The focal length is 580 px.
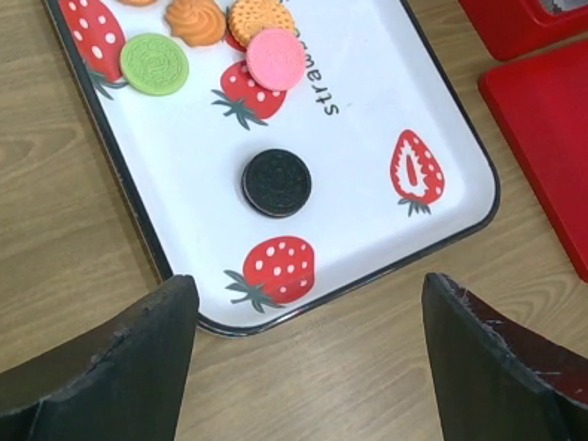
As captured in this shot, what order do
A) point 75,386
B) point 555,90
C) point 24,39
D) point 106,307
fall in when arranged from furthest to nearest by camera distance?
point 555,90
point 24,39
point 106,307
point 75,386

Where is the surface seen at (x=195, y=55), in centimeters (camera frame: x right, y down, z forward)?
(-6.8, -11.5, 40.7)

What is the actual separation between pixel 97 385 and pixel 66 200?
0.290 metres

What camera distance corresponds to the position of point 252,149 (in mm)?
399

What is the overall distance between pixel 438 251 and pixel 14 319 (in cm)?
28.3

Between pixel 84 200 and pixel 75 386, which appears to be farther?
pixel 84 200

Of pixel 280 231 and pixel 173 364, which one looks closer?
pixel 173 364

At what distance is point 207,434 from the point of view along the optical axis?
33.8cm

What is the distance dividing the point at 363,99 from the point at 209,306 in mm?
200

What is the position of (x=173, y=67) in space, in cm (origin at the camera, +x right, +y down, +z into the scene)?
(-8.1, -10.3, 39.3)

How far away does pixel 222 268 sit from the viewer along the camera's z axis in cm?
36.6

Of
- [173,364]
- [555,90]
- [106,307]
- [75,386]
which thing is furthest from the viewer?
[555,90]

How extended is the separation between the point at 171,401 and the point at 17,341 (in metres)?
0.231

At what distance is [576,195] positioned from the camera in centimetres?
48.9

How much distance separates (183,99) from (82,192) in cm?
9.2

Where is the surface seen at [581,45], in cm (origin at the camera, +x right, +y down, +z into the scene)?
(27.8, -16.9, 55.0)

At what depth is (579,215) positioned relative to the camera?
484 millimetres

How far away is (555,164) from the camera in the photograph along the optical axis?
0.492 meters

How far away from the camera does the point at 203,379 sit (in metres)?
0.346

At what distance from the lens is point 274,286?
14.68 inches

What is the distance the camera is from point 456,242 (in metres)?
0.436

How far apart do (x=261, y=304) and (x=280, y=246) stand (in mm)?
42

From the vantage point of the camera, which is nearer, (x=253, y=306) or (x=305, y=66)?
(x=253, y=306)
